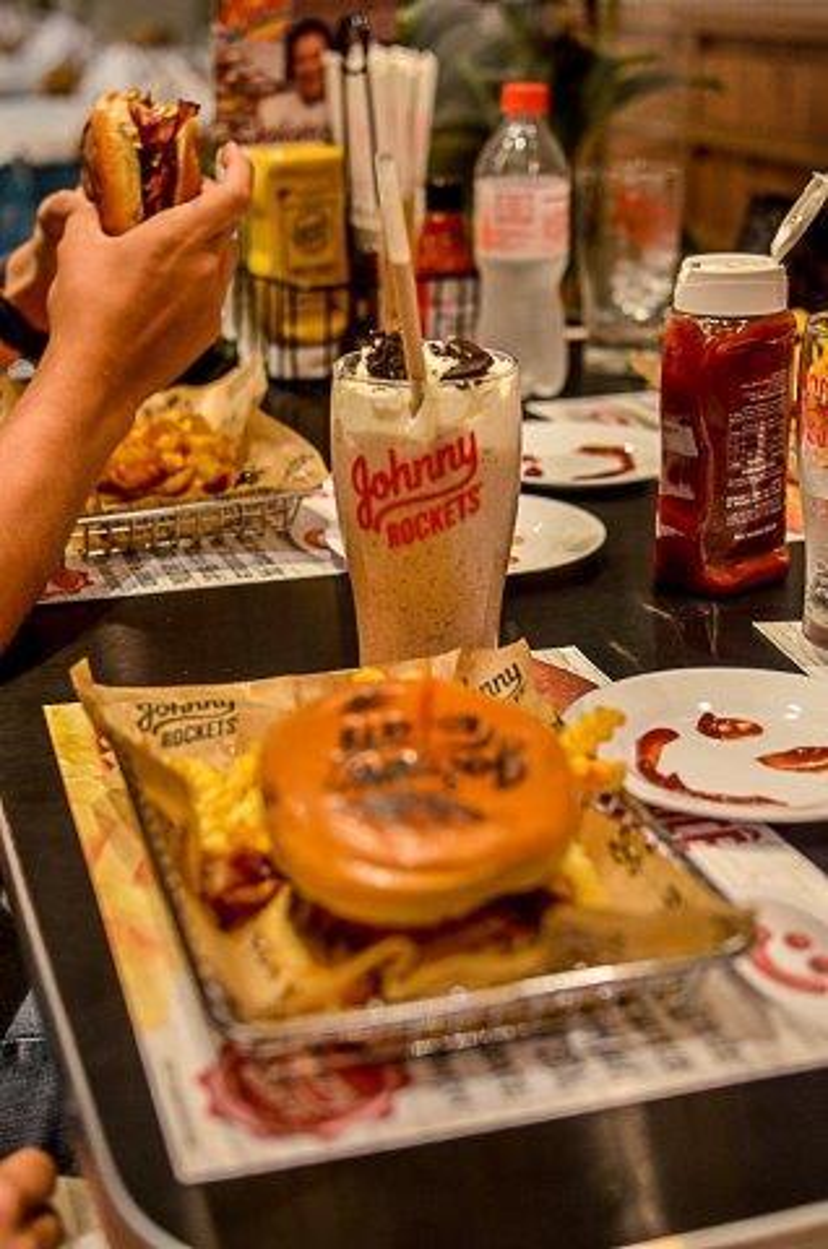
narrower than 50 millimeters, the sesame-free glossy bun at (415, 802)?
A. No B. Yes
A. No
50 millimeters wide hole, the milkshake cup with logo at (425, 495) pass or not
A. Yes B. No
B. No
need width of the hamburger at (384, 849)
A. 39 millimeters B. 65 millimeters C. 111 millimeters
C. 111 millimeters
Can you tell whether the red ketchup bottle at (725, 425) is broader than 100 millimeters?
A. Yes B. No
B. No
